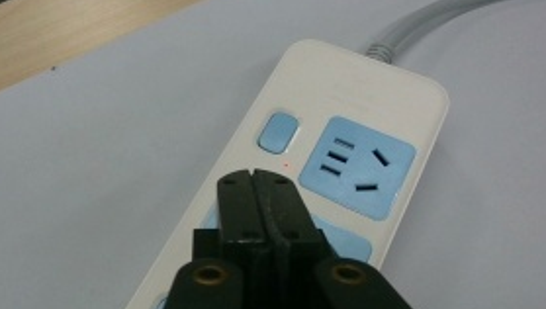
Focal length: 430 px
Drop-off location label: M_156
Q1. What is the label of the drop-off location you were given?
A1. M_156

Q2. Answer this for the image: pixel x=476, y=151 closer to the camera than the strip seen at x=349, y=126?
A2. No

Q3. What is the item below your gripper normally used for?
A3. It is used to supply electricity to several plugged-in devices at once.

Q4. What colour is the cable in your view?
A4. The cable is grey.

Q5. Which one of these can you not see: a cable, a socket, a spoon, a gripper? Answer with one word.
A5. Spoon

